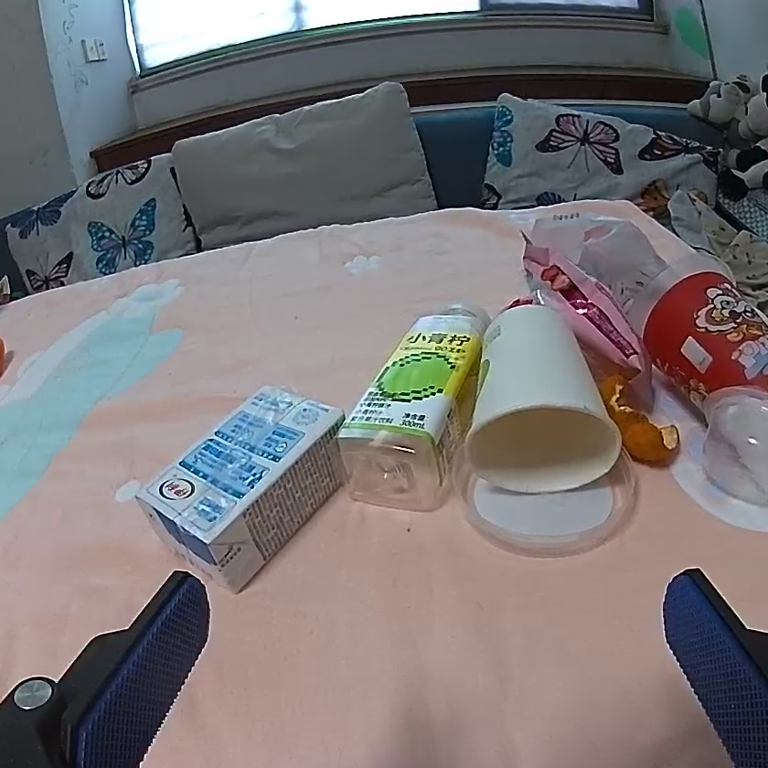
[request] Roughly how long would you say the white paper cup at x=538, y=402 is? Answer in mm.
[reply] approximately 96mm
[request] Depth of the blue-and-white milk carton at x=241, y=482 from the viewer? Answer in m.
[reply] approximately 0.264m
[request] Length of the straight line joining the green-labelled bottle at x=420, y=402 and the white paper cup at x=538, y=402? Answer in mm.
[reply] approximately 72mm
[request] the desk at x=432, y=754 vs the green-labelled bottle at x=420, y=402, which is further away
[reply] the green-labelled bottle
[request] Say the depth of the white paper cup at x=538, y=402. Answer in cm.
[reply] approximately 24.4cm
